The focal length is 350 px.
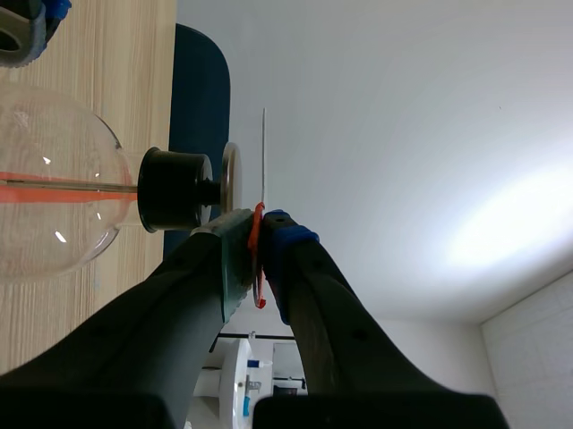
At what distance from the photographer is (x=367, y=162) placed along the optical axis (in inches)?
50.42

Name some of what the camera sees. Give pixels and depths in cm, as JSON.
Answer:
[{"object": "round metal top plate", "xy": [231, 175], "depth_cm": 14.3}]

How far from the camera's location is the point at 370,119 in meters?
1.133

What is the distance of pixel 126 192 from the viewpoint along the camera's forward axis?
0.146 meters

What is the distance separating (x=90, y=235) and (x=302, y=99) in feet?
3.330

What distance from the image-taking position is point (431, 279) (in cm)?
197.2

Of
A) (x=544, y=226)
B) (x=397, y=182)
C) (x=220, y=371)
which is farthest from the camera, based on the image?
(x=220, y=371)

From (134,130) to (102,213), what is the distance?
0.951 ft

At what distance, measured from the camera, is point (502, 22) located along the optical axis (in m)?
0.877

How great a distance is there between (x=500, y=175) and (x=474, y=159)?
0.149 meters

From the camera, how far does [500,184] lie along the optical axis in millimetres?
1332

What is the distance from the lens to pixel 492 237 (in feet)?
5.265

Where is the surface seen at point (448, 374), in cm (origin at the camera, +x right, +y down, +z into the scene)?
(105.6, 110.4, 234.3)

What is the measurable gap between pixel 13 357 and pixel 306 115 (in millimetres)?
1021

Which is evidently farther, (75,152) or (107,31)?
(107,31)

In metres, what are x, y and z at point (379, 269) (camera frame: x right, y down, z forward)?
(0.476, 0.314, 1.917)

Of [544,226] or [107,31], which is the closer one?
[107,31]

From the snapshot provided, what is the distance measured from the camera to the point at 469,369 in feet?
7.743
